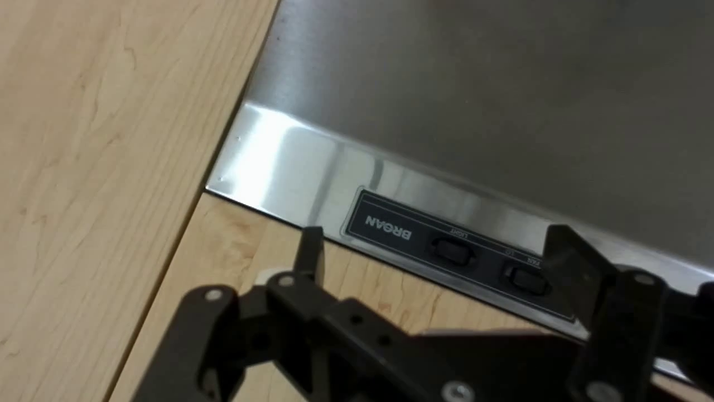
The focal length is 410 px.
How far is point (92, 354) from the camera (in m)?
0.257
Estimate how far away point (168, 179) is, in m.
0.272
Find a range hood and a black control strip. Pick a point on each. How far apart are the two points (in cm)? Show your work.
Range hood: pixel (469, 120), depth ≈ 23.8 cm
Black control strip: pixel (449, 249), depth ≈ 24.6 cm
Difference across the image ≈ 7.6 cm
Depth difference = 24.6 - 23.8 = 0.8 cm
Distance = √(difference across the image² + depth difference²) = √(7.6² + 0.8²) = 7.6 cm
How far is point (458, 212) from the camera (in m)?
0.253
